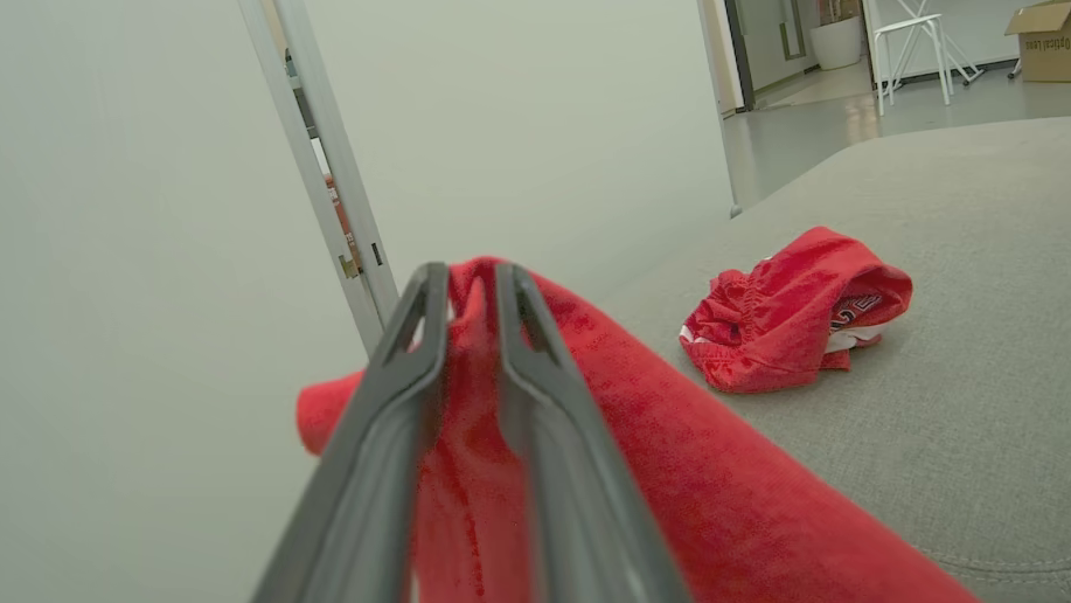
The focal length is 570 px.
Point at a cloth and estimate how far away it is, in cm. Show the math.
Location: (777, 323)
Endpoints: (770, 258), (823, 369)
Span in pixels = √((823 − 770)² + (369 − 258)²) = 123 px
Physical span ≈ 9.7 cm
Depth = focal length × physical span / span in pixels = 570 × 9.7 / 123 = 45.0 cm
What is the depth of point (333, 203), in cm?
81.7
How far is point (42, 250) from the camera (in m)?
0.620
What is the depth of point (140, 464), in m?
0.679
